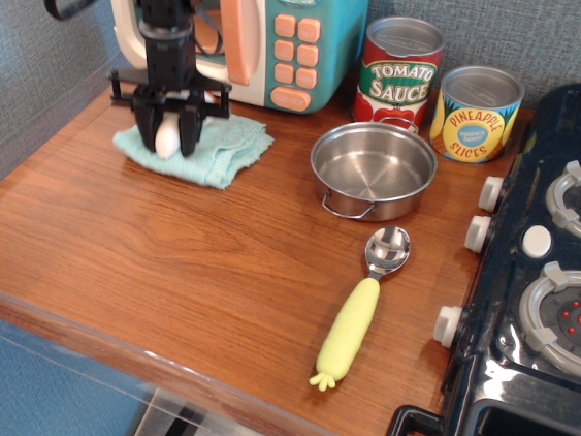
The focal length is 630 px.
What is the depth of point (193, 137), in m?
0.524
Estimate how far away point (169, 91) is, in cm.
49.8
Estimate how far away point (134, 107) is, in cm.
51.3
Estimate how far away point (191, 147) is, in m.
0.532
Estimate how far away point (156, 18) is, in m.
0.459
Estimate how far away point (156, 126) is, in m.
0.542
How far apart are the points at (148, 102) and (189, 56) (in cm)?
5.0
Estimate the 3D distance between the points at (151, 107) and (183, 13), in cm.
8.3
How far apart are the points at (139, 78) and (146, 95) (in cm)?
1.5
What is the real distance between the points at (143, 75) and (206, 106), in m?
0.056
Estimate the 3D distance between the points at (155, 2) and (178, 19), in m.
0.019
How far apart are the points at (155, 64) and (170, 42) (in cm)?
2.8
